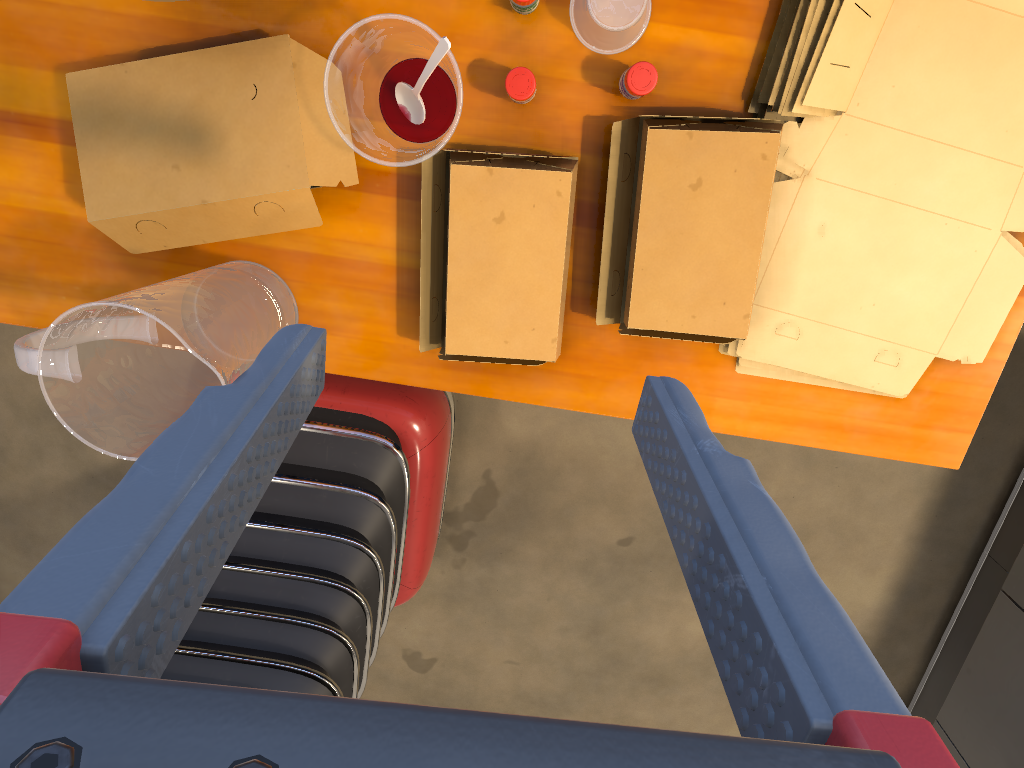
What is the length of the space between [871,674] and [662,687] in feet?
5.904

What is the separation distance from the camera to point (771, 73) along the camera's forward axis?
496 millimetres

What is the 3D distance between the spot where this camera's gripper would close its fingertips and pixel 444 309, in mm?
426

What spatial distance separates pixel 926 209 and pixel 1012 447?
1198 millimetres

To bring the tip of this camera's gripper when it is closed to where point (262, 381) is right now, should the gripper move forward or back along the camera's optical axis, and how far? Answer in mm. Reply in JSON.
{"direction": "back", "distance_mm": 38}

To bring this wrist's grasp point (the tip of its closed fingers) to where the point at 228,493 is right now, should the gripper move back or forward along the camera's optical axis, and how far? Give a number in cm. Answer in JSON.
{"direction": "back", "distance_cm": 6.4}

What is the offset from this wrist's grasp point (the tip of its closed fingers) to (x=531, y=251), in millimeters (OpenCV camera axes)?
(22, -104, 347)

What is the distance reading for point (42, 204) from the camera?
566 millimetres

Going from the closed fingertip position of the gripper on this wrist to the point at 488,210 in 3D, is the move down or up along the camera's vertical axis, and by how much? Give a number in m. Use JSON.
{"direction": "up", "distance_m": 0.134}

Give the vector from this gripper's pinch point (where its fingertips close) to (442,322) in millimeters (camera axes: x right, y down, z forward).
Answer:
(-56, -55, 421)

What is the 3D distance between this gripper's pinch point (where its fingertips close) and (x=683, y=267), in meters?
0.377

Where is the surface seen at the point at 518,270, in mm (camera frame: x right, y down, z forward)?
(5, -91, 521)

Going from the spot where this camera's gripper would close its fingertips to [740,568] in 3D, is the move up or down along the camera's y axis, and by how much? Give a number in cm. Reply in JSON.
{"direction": "down", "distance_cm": 3.0}

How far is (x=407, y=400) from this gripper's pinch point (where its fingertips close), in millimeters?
1058

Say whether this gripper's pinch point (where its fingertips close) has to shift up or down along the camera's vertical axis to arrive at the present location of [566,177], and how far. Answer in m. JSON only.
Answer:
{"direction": "up", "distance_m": 0.156}

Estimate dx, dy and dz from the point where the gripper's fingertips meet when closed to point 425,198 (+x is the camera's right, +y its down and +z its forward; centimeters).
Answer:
(-6.2, -14.7, 35.1)

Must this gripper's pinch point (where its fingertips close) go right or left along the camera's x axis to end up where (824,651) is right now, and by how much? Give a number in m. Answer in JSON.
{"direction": "right", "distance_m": 0.049}

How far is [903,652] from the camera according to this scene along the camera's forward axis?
161.9cm

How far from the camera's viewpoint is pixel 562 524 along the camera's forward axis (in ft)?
5.009

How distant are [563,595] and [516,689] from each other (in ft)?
1.060
